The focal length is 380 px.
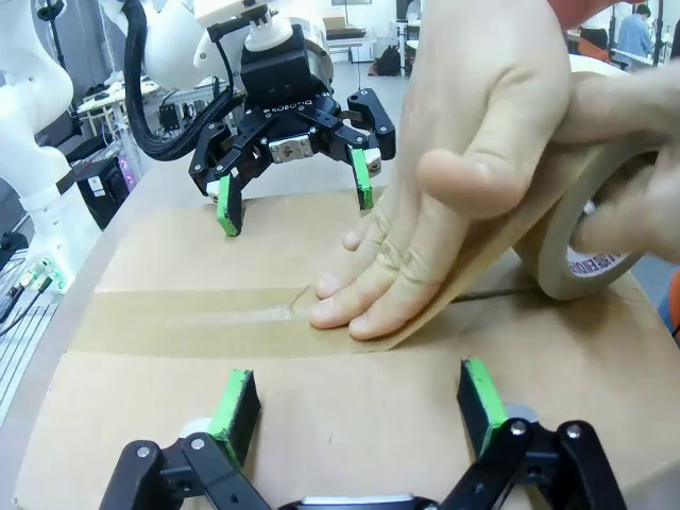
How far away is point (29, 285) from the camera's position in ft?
1.765

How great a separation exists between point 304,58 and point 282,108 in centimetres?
4.4

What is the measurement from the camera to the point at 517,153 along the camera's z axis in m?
0.103

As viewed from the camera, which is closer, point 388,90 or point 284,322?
point 284,322

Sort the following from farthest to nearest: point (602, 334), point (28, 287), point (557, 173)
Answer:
1. point (28, 287)
2. point (602, 334)
3. point (557, 173)

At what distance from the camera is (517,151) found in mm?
103

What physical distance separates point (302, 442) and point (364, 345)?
5.6 centimetres

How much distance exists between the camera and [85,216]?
1.910ft

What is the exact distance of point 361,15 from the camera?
12.778 feet

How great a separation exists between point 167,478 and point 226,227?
0.179 m

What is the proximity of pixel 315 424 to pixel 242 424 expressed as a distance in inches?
1.25

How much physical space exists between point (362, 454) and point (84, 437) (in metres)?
0.118

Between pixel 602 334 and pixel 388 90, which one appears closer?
pixel 602 334

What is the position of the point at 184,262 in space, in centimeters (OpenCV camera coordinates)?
(-9.3, 0.0, 21.7)

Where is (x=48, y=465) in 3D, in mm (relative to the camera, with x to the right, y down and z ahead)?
(-126, 87, 115)

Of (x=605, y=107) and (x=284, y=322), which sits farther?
(x=284, y=322)

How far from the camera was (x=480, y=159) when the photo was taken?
0.340 feet

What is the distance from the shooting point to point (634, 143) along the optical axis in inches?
4.22

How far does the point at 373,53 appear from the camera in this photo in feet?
13.154

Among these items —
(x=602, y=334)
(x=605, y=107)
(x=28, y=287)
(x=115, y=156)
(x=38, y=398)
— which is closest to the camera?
(x=605, y=107)

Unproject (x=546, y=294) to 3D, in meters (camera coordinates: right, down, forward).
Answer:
(0.106, 0.016, 0.179)

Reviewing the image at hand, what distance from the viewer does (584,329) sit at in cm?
15.9

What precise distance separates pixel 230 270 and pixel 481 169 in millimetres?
153
